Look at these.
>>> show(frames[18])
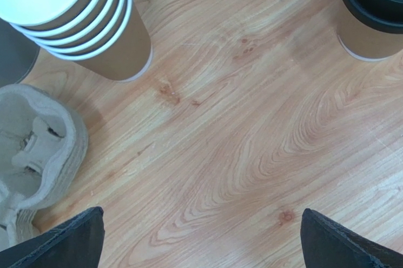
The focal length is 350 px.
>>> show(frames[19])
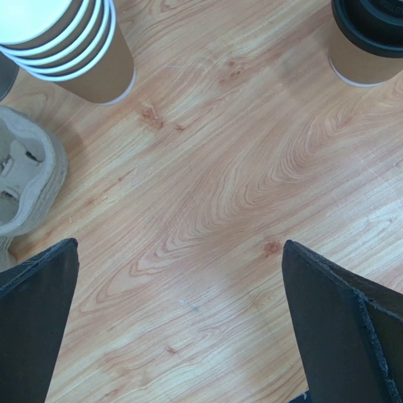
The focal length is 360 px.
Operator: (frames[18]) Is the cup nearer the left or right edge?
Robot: right
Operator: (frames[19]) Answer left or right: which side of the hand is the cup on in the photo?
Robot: right
